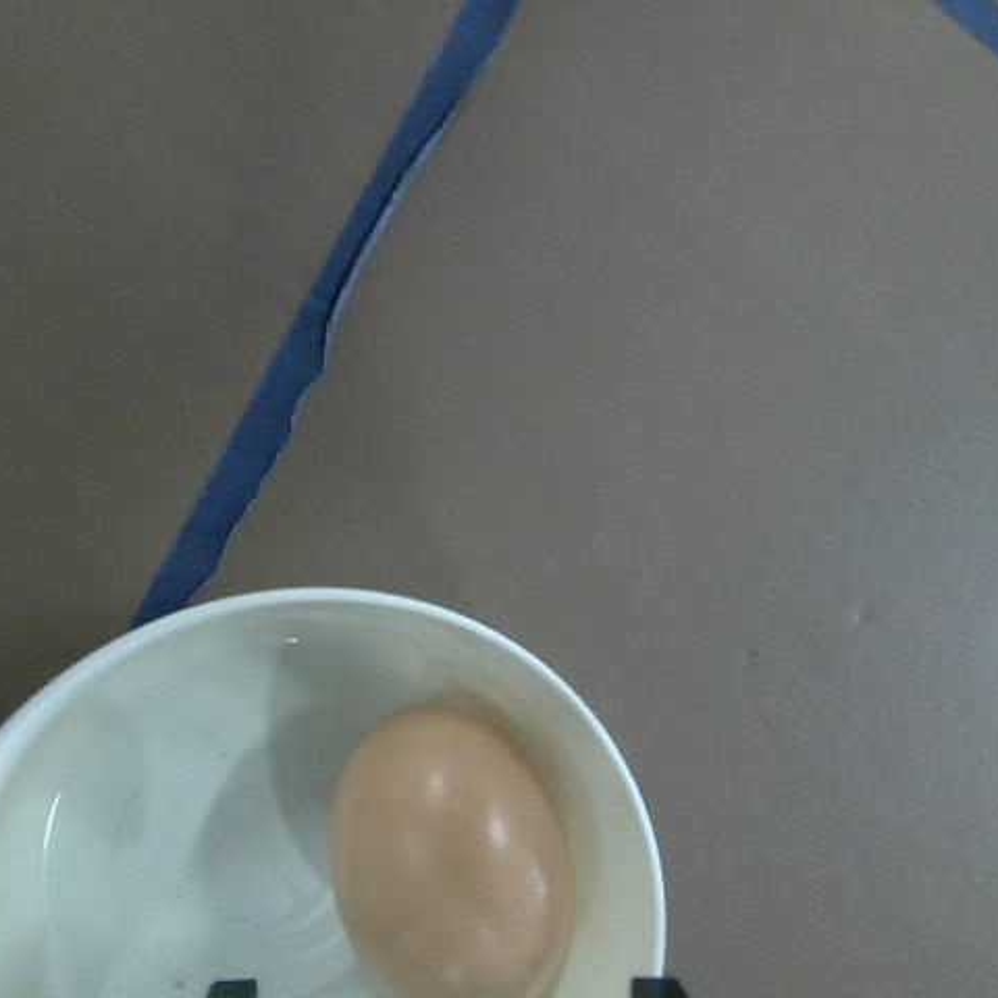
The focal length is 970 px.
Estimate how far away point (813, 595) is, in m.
0.221
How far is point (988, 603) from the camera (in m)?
0.232
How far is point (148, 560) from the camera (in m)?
0.186
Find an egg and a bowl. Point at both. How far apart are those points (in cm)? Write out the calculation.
Egg: at (462, 888), depth ≈ 17.4 cm
Bowl: at (129, 843), depth ≈ 18.4 cm
Offset across the image ≈ 6.3 cm
Depth offset = 18.4 - 17.4 = 1.0 cm
Distance = √(offset across the image² + depth offset²) = √(6.3² + 1.0²) = 6.4 cm
